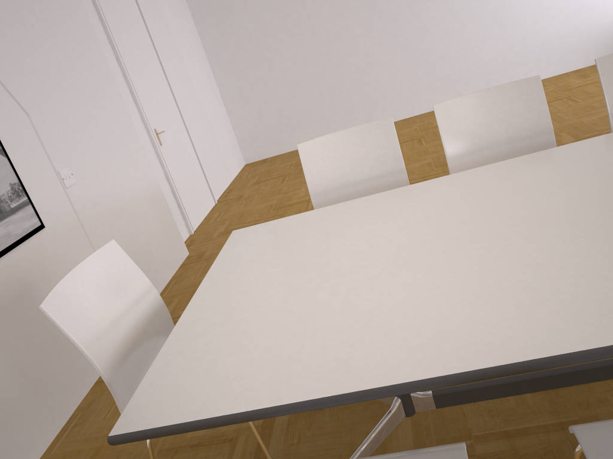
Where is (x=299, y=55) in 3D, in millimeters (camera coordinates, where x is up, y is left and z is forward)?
(2047, 94, 6648)

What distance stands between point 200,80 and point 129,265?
15.7ft

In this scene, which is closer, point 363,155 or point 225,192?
point 363,155

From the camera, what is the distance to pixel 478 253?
1458 mm

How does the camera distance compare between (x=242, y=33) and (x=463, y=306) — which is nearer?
(x=463, y=306)

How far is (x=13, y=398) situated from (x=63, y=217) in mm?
1047

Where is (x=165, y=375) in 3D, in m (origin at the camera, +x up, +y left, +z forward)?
(-0.41, 0.36, 1.37)

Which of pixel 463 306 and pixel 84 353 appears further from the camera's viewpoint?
pixel 84 353

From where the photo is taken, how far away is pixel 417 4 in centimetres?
629

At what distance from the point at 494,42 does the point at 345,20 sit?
1804 millimetres

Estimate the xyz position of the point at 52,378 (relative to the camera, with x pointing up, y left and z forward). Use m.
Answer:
(-0.80, 1.27, 2.65)

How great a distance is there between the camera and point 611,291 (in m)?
1.13

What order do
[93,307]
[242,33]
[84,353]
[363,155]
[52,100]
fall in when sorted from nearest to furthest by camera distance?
1. [84,353]
2. [93,307]
3. [363,155]
4. [52,100]
5. [242,33]

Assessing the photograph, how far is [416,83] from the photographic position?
6.62m

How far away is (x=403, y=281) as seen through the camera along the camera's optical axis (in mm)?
1439

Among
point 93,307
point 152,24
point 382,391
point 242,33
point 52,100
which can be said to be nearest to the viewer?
point 382,391

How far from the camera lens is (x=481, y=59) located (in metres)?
6.44

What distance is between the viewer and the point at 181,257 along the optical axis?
4350 mm

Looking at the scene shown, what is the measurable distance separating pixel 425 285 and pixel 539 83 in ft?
4.64

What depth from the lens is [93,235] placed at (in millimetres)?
3267

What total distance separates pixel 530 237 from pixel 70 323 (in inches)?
53.1

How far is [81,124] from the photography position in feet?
11.3

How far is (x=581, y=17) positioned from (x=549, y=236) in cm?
587
